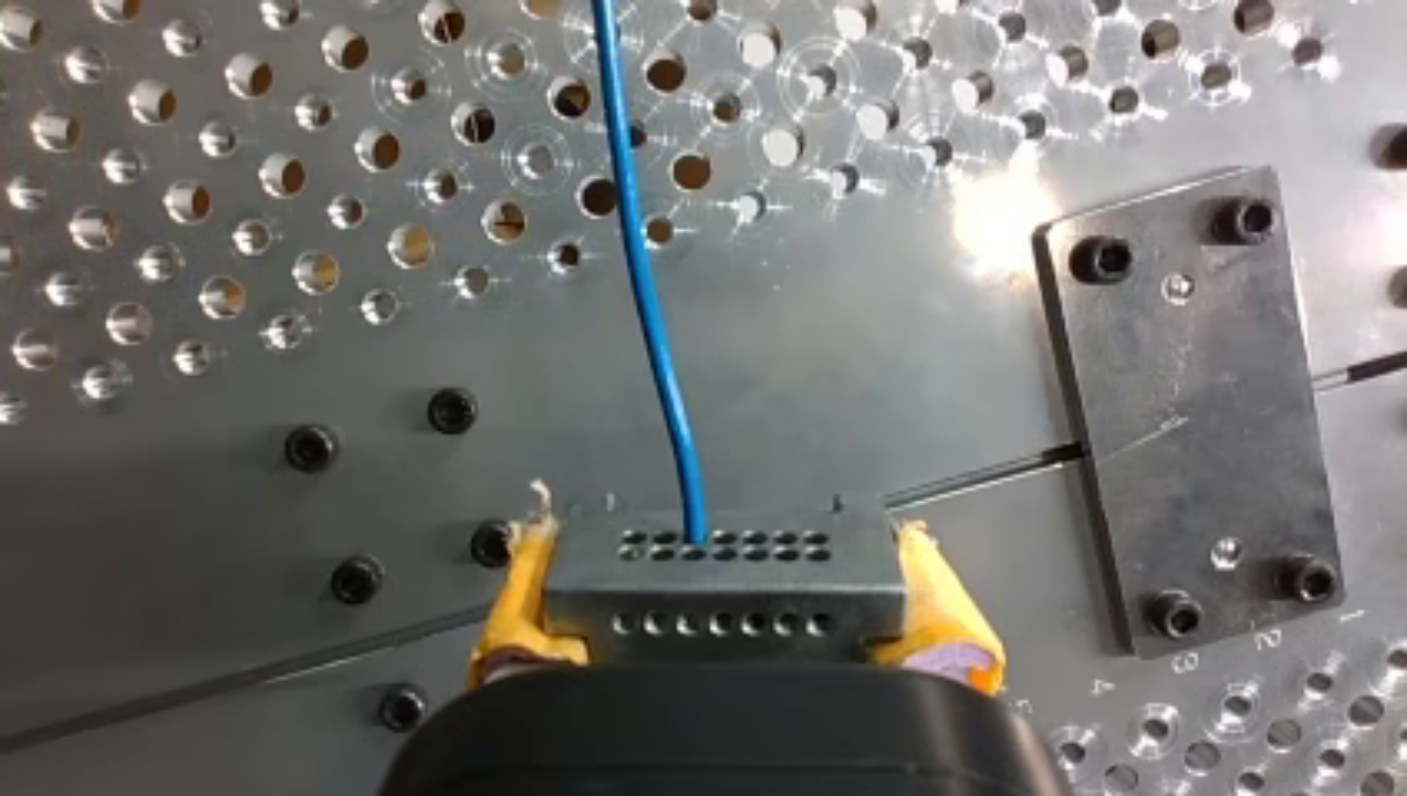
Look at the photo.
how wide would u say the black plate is 0.051 metres.
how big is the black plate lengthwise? 0.100 metres.
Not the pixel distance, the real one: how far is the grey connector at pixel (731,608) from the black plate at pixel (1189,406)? 0.146 metres.
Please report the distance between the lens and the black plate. 0.216 metres.
